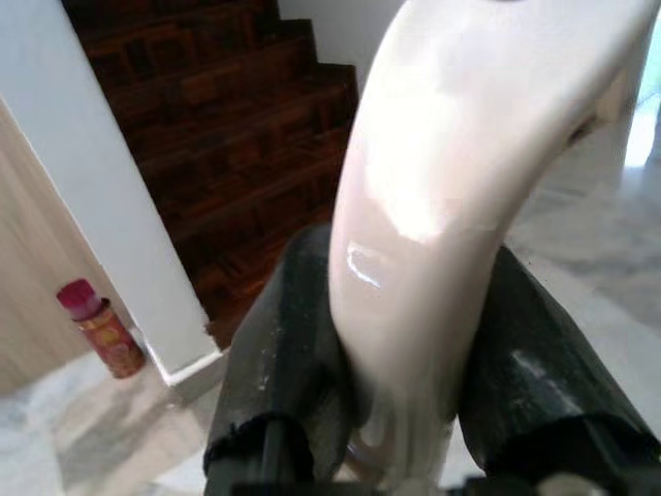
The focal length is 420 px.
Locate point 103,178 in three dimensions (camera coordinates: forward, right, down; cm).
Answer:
(81.8, -45.0, -12.3)

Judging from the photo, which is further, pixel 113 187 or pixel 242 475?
pixel 113 187

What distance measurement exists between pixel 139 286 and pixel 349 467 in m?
0.931

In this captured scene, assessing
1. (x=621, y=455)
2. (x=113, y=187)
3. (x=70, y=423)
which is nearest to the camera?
(x=621, y=455)

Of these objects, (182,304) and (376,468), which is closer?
(376,468)

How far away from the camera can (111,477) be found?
0.920m

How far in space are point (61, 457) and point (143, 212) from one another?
0.642 meters

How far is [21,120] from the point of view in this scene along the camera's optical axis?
0.717m

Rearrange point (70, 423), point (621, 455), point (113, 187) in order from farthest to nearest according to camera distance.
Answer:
point (70, 423) → point (113, 187) → point (621, 455)

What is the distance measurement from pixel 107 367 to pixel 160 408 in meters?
0.226

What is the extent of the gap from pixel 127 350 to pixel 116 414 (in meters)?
0.164

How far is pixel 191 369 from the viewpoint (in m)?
1.026

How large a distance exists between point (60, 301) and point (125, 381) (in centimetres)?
29.0

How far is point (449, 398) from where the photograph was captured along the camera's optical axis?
0.210 feet

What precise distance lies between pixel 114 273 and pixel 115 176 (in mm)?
202

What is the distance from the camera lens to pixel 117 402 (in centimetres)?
110.4

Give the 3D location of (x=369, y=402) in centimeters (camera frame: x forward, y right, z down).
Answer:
(6.3, 0.6, 2.5)

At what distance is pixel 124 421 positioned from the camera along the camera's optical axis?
41.21 inches

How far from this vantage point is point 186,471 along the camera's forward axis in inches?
35.44

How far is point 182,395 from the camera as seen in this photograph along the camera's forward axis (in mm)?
1028

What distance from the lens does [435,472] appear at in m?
0.075

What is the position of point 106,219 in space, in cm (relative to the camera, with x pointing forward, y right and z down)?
(83.7, -45.5, -4.3)
